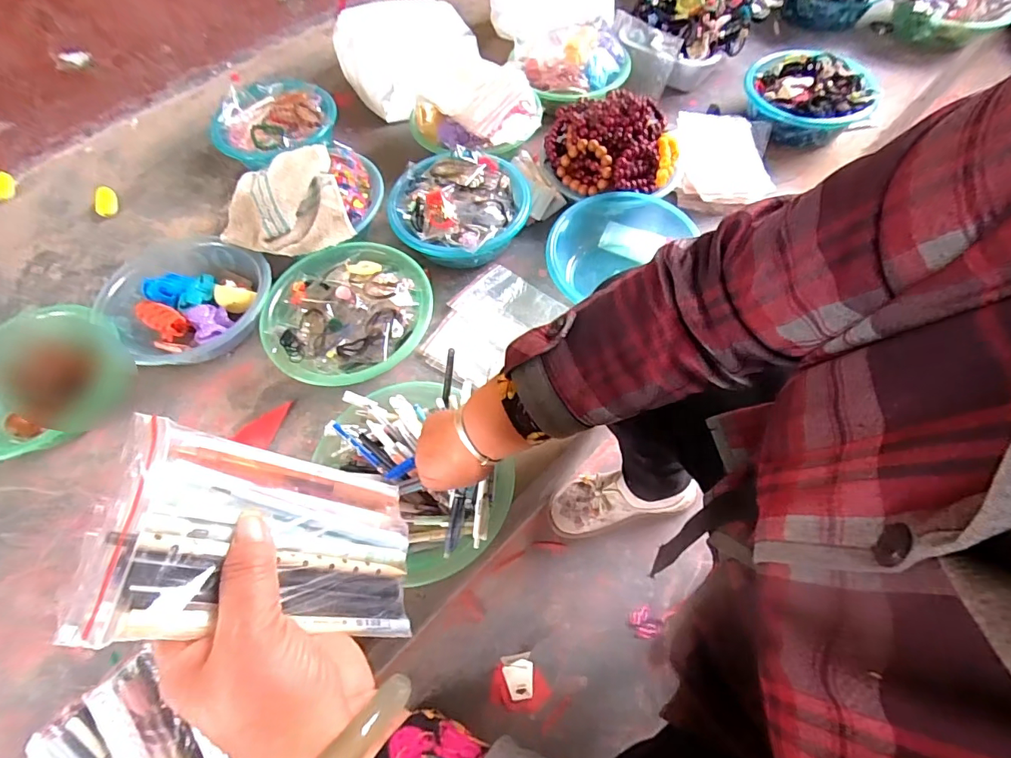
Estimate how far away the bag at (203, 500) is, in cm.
25.7
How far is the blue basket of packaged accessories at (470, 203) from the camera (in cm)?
75.5
